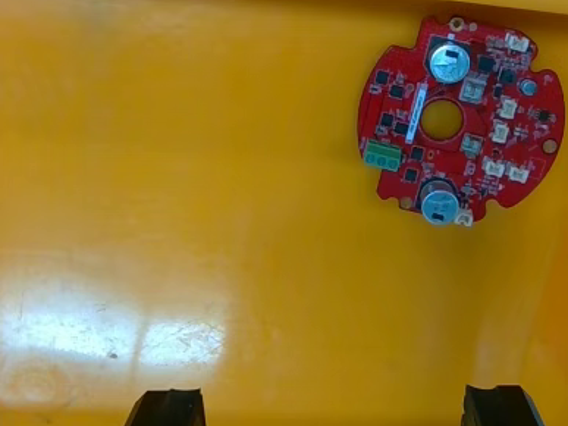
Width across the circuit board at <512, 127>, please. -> 9.2cm
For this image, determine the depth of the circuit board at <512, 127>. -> 25.9cm
